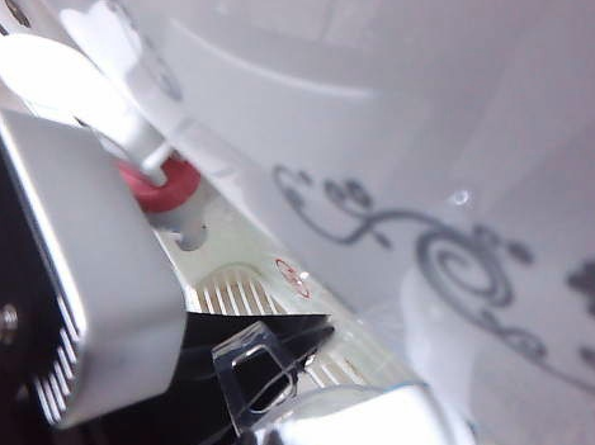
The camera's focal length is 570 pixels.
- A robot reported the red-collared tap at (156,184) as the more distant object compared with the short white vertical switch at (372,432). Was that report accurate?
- Yes
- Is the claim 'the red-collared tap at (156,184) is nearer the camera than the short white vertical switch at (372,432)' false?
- Yes
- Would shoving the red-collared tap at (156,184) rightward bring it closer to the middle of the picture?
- Yes
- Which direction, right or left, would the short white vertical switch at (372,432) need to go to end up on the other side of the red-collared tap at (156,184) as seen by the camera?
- Left
